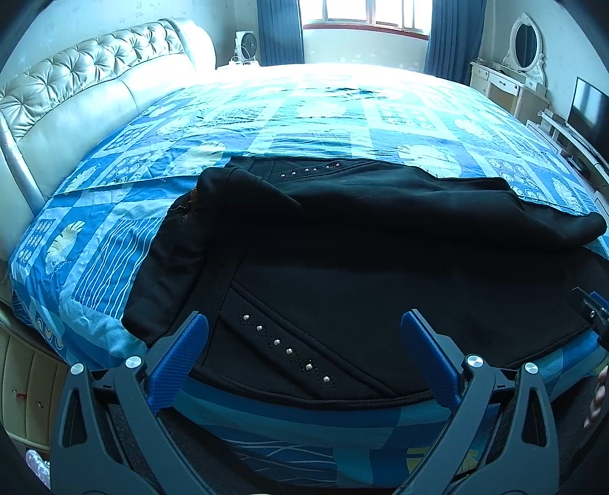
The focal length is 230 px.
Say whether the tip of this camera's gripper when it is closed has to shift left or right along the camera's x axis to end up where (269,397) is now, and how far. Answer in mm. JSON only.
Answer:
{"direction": "left", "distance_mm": 24}

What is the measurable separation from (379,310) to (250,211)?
0.512 ft

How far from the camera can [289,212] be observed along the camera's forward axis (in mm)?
229

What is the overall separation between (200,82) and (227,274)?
141.9cm

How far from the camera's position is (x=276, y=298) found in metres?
0.191

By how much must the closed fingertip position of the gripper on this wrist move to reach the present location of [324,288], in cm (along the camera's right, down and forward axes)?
(1.8, 0.1, 6.5)

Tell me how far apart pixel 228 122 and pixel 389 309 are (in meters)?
0.558

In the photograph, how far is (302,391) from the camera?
0.140 m

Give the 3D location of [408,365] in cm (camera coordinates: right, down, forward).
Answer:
(7.8, 9.0, 14.8)

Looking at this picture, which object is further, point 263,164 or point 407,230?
point 263,164

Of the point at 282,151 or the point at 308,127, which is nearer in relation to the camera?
the point at 282,151

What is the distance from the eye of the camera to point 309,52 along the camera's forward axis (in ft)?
7.127

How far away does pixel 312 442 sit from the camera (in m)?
0.131

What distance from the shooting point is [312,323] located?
175 millimetres

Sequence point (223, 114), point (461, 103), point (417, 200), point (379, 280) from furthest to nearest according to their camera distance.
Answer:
point (461, 103)
point (223, 114)
point (417, 200)
point (379, 280)

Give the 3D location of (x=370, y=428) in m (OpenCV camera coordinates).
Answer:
(0.050, 0.137, 0.132)

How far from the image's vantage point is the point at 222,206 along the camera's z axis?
23.5cm

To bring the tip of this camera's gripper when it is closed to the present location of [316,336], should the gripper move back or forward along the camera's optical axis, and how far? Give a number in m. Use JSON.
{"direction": "forward", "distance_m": 0.037}

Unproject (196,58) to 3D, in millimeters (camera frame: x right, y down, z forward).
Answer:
(-701, -1225, 1038)

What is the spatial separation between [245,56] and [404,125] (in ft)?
7.866

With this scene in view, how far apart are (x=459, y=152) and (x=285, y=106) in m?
0.451

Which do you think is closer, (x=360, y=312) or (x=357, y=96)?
(x=360, y=312)

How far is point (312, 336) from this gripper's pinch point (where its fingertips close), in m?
0.050

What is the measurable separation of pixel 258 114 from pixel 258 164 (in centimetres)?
28.6

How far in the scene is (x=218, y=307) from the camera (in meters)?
0.186

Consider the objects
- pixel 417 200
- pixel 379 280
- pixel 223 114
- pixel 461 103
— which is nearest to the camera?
pixel 379 280

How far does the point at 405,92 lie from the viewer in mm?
672
